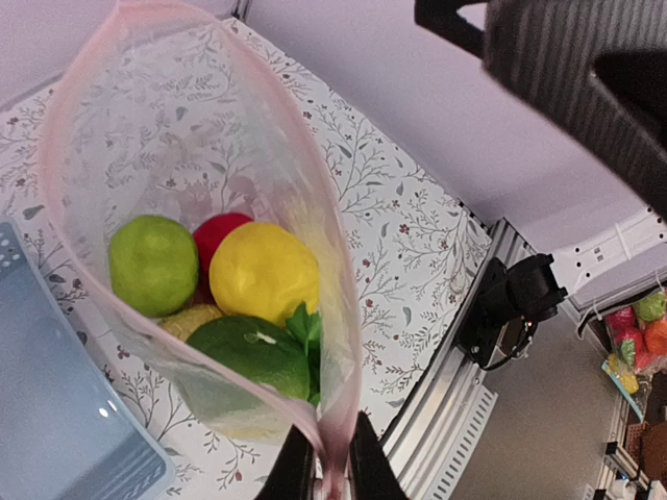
farther target (the point at 348,90, the point at 390,228): the point at 348,90
the point at 484,399 or the point at 582,89 in front: the point at 582,89
camera-to-point at 595,483 distance: 453 mm
farther one between the point at 159,402 and the point at 454,85: the point at 454,85
the point at 595,483 distance from the point at 159,402: 777 mm
distance between the point at 454,85 and the point at 484,399: 507 mm
